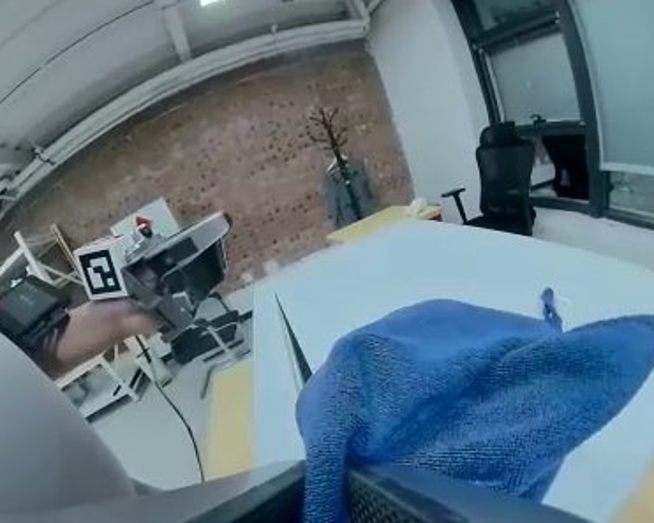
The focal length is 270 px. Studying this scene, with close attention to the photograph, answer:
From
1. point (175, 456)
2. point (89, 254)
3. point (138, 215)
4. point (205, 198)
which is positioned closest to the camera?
point (89, 254)

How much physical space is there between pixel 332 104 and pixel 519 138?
1989 millimetres

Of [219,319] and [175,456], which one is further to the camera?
[219,319]

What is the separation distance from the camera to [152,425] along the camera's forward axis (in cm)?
176.4

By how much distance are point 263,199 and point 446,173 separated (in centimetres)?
197.7

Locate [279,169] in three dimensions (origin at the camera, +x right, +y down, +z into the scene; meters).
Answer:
(-0.512, -1.010, 2.944)

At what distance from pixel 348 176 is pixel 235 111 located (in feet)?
4.508

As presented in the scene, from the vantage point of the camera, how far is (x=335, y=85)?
9.616ft

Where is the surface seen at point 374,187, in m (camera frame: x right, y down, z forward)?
(0.524, -0.837, 3.023)

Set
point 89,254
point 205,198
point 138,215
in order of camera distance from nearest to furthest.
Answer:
point 89,254 < point 138,215 < point 205,198

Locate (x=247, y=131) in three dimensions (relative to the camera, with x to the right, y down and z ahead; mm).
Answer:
(-825, -1408, 2780)

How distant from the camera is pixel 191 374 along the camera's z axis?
234.0 centimetres

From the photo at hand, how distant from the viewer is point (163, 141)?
254.8 centimetres

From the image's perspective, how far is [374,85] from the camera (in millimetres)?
3035

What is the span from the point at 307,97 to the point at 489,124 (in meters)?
1.861

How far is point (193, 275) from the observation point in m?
0.346

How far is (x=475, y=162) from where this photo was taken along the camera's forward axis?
7.756 ft

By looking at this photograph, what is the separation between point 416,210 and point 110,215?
9.797 ft

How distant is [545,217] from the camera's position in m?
1.966

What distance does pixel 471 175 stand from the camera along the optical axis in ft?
8.081

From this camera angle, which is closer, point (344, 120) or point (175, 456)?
point (175, 456)

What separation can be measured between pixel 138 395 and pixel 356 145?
3702 mm

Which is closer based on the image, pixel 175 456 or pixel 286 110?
pixel 175 456
